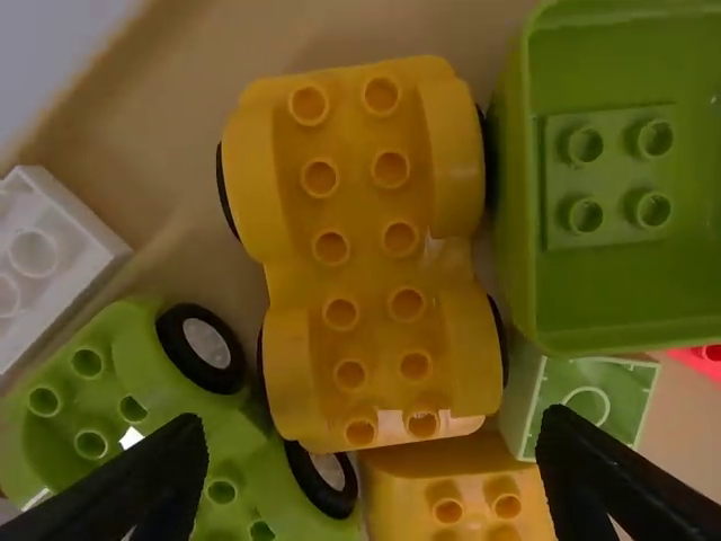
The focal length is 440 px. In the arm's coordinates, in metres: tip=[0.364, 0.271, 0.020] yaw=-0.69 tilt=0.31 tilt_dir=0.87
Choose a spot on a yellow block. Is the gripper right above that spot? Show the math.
Yellow block: at (462, 496)
Where the gripper would land: (372, 406)
Offset right in the picture ≈ 0.026 m
Offset up in the picture ≈ -0.033 m
Picture right, in the arm's axes = (cos(yaw), sin(yaw)) = (cos(-0.69), sin(-0.69)) = (0.771, -0.637)
Picture up, in the arm's axes = (-sin(yaw), cos(yaw)) = (0.637, 0.771)
Move = offset right · picture right + offset up · picture up = 0.026 · (0.771, -0.637) + (-0.033) · (0.637, 0.771) = (-0.001, -0.042) m
Target = tip + move = (0.364, 0.271) + (-0.001, -0.042) = (0.363, 0.229) m
Length of the move = √((-0.001)² + (-0.042)²) = 0.042 m
Lined up (within 0.02 m)? 0.042 ≥ 0.02, so no
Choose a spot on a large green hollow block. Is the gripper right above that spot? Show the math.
Large green hollow block: at (614, 283)
Where the gripper would land: (372, 406)
Offset right in the picture ≈ 0.056 m
Offset up in the picture ≈ 0.032 m
Picture right, in the arm's axes = (cos(yaw), sin(yaw)) = (cos(-0.69), sin(-0.69)) = (0.771, -0.637)
Picture up, in the arm's axes = (-sin(yaw), cos(yaw)) = (0.637, 0.771)
Move = offset right · picture right + offset up · picture up = 0.056 · (0.771, -0.637) + 0.032 · (0.637, 0.771) = (0.064, -0.011) m
Target = tip + move = (0.364, 0.271) + (0.064, -0.011) = (0.428, 0.260) m
Length of the move = √(0.064² + (-0.011)²) = 0.065 m
Lined up (within 0.02 m)? 0.065 ≥ 0.02, so no
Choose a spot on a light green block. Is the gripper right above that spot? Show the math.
Light green block: at (580, 399)
Where the gripper would land: (372, 406)
Offset right in the picture ≈ 0.057 m
Offset up in the picture ≈ -0.003 m
Picture right, in the arm's axes = (cos(yaw), sin(yaw)) = (cos(-0.69), sin(-0.69)) = (0.771, -0.637)
Picture up, in the arm's axes = (-sin(yaw), cos(yaw)) = (0.637, 0.771)
Move = offset right · picture right + offset up · picture up = 0.057 · (0.771, -0.637) + (-0.003) · (0.637, 0.771) = (0.042, -0.039) m
Target = tip + move = (0.364, 0.271) + (0.042, -0.039) = (0.406, 0.232) m
Length of the move = √(0.042² + (-0.039)²) = 0.057 m
Lined up (within 0.02 m)? 0.057 ≥ 0.02, so no
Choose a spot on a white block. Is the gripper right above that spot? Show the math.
White block: at (51, 254)
Where the gripper would land: (372, 406)
Offset right in the picture ≈ -0.087 m
Offset up in the picture ≈ 0.036 m
Picture right, in the arm's axes = (cos(yaw), sin(yaw)) = (cos(-0.69), sin(-0.69)) = (0.771, -0.637)
Picture up, in the arm's axes = (-sin(yaw), cos(yaw)) = (0.637, 0.771)
Move = offset right · picture right + offset up · picture up = -0.087 · (0.771, -0.637) + 0.036 · (0.637, 0.771) = (-0.044, 0.083) m
Target = tip + move = (0.364, 0.271) + (-0.044, 0.083) = (0.320, 0.354) m
Length of the move = √((-0.044)² + 0.083²) = 0.094 m
Lined up (within 0.02 m)? 0.094 ≥ 0.02, so no
